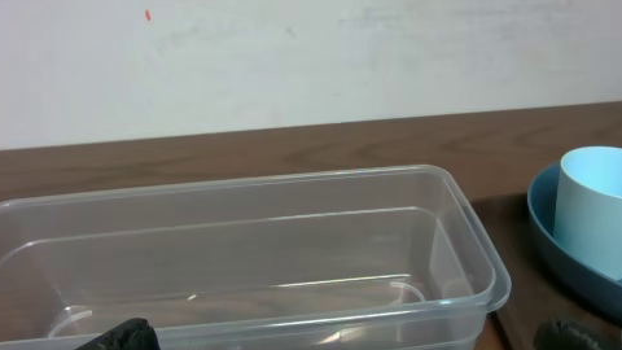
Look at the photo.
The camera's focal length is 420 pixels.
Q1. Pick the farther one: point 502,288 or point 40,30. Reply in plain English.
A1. Point 40,30 is deeper.

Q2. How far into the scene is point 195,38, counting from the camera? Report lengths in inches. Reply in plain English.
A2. Point 195,38 sits about 21.9in away.

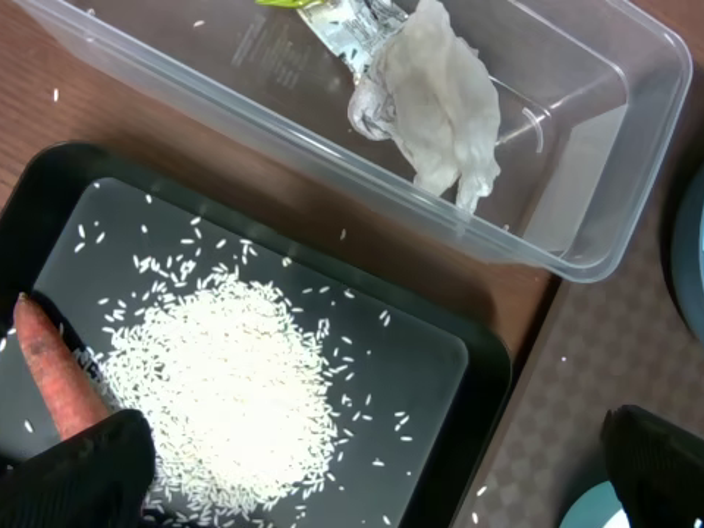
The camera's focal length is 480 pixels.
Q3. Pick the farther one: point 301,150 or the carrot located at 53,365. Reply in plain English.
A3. The carrot located at 53,365 is deeper.

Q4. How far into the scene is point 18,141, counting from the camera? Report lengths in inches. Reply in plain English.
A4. Point 18,141 sits about 10.7in away.

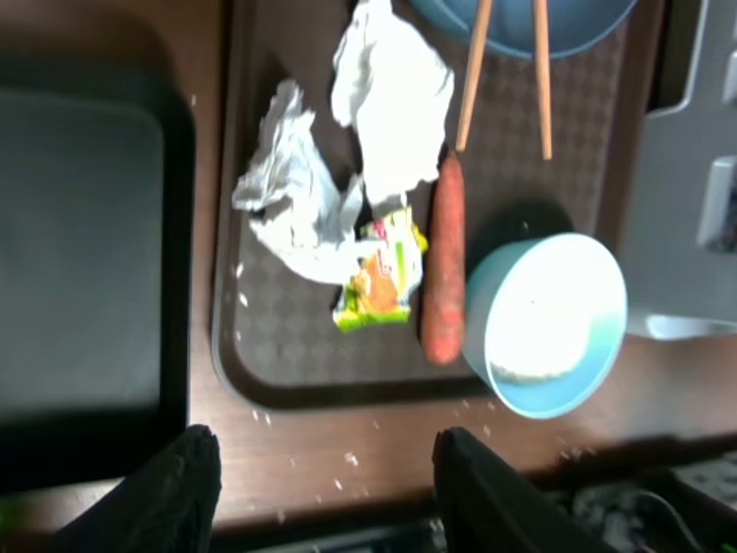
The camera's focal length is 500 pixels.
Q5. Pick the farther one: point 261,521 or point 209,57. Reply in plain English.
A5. Point 261,521 is deeper.

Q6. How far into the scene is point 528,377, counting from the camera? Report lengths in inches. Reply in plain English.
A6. Point 528,377 sits about 14.4in away.

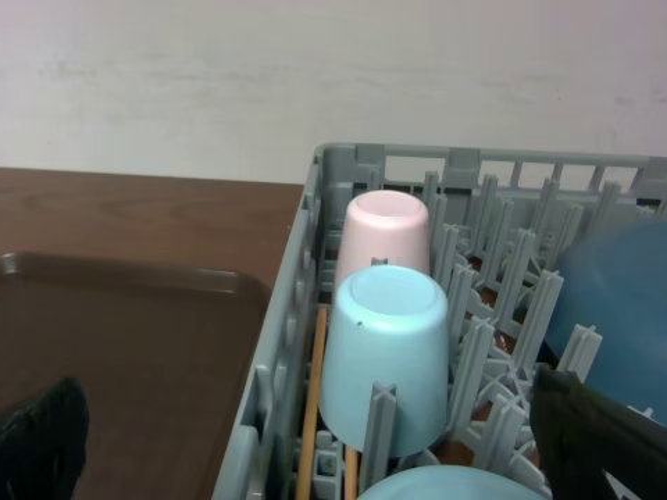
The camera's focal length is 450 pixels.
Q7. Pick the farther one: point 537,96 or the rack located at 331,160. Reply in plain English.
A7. Point 537,96 is deeper.

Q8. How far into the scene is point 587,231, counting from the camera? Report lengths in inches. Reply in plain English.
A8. Point 587,231 sits about 18.3in away.

